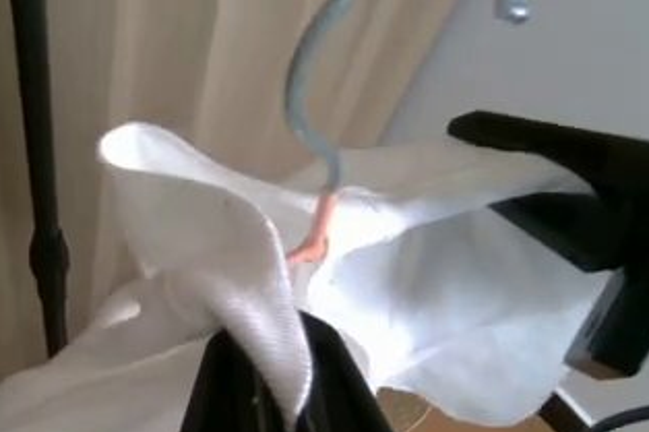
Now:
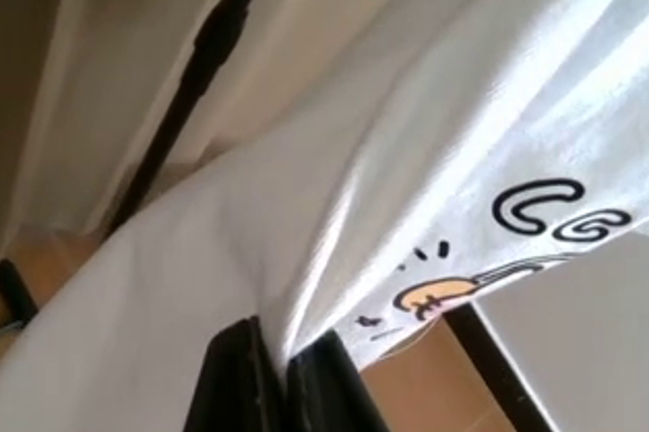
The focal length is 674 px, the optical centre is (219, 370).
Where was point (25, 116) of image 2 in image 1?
out of view
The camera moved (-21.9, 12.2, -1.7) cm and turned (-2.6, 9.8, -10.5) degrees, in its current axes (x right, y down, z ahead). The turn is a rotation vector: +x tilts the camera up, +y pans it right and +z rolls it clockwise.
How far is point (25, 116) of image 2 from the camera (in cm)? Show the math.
In image 1: out of view, so can't triangulate
Depth by eye ≈ 84.1 cm
